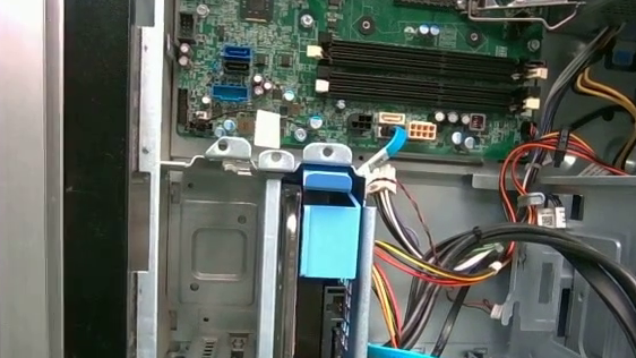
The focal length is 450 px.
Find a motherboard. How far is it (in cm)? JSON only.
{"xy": [320, 45], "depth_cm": 27.4}
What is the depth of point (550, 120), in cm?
30.4
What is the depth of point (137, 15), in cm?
13.4
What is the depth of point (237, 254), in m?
0.31
